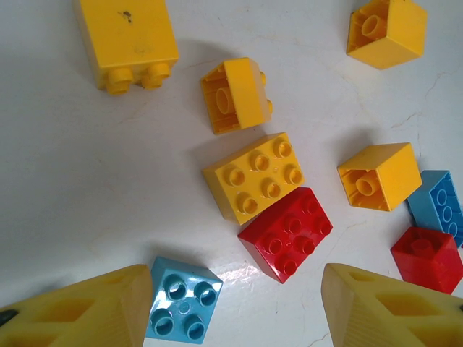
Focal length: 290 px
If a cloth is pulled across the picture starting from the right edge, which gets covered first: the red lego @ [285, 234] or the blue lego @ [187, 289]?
the red lego
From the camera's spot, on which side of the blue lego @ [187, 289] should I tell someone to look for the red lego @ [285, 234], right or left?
right
